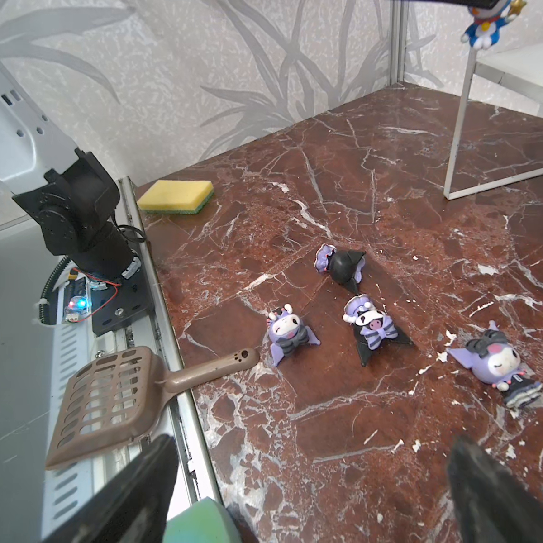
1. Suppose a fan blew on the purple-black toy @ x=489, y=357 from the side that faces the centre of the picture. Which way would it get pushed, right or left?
Right
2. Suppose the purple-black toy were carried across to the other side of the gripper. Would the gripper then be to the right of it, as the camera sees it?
Yes
